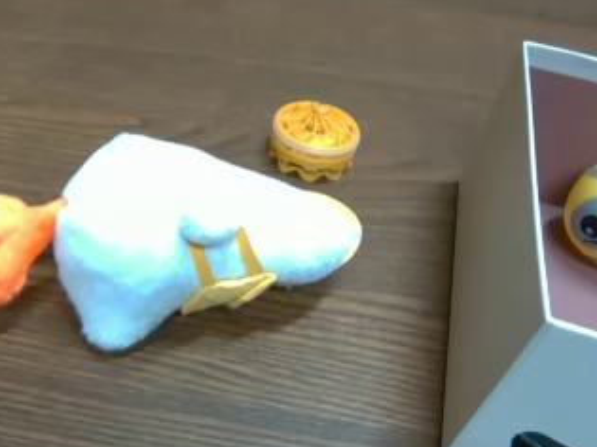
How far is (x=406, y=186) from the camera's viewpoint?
14.96 inches

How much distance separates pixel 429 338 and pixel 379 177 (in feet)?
0.389

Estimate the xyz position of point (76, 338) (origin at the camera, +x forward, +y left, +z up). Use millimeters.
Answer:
(257, 97, -50)

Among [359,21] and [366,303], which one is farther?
[359,21]

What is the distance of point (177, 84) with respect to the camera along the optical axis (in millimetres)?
419

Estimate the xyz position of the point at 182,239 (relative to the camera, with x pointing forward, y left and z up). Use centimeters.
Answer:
(23.0, 4.4, -0.6)

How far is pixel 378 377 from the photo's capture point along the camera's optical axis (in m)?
0.274

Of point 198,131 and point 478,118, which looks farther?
point 478,118

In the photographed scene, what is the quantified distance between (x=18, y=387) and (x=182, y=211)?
0.325 feet

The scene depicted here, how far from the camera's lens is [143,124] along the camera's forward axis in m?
0.380

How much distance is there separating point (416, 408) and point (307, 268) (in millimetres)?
74

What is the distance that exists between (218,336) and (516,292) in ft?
0.404

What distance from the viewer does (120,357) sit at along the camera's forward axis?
0.836 ft

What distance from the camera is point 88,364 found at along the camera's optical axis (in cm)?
24.9

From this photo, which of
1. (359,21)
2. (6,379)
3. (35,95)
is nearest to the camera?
(6,379)

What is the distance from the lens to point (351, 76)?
0.465 meters

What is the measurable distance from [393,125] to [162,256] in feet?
0.785

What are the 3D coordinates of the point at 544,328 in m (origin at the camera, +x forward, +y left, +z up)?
(0.192, -0.071, -0.031)

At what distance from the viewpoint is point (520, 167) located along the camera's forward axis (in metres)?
0.265

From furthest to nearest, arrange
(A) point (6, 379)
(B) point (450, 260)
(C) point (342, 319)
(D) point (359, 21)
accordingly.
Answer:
1. (D) point (359, 21)
2. (B) point (450, 260)
3. (C) point (342, 319)
4. (A) point (6, 379)

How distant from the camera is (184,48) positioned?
0.456 m

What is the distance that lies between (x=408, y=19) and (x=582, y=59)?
0.246 m

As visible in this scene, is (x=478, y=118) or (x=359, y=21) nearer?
(x=478, y=118)
